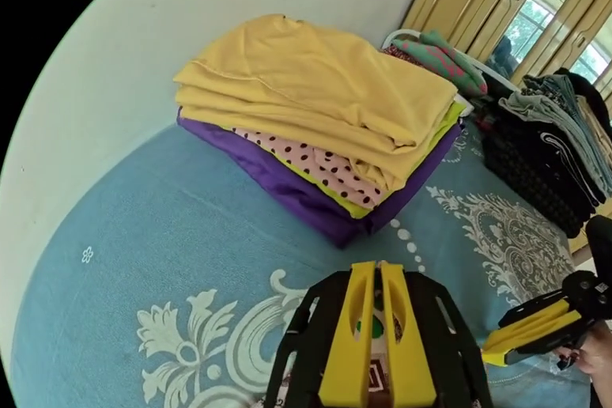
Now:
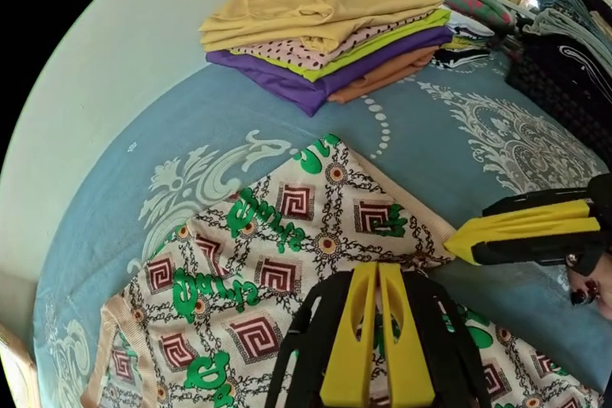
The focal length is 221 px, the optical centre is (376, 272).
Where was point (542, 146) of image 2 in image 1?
[525, 243]
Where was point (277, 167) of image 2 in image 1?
hidden
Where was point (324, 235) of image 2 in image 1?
hidden
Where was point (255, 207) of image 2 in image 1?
hidden
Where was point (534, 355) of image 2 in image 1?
out of view
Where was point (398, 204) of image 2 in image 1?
hidden
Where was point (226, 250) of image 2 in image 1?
out of view
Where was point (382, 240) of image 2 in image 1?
hidden
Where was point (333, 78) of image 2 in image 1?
[380, 216]
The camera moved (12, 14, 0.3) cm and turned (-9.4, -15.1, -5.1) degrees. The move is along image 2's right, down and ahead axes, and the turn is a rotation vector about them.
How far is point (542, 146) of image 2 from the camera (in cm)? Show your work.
Same point in image 1: (525, 243)
Lens distortion: too large to triangulate
Depth ~ 29.6 cm
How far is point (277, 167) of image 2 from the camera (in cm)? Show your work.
Same point in image 1: hidden, so can't triangulate
Depth ~ 21.7 cm
